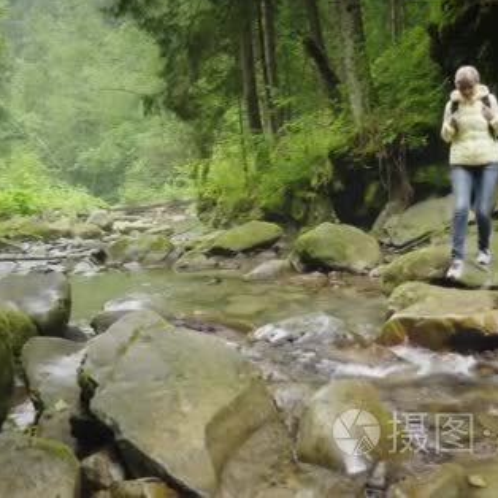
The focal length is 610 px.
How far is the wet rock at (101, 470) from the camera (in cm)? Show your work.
Edge pixels: (84, 482), (123, 466)
Real size ≈ 24.0 cm
Size in pixels = √((123 − 84)² + (482 − 466)²) = 42 px
Depth = focal length × real size / size in pixels = 610 × 24.0 / 42 = 348.6 cm
